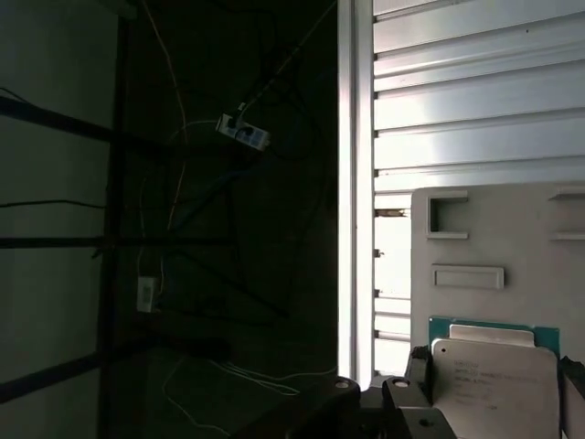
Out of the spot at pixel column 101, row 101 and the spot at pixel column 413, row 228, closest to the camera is the spot at pixel column 413, row 228.
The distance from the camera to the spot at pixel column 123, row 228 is 1.46 meters.
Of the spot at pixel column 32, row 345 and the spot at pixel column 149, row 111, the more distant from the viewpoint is the spot at pixel column 149, row 111.
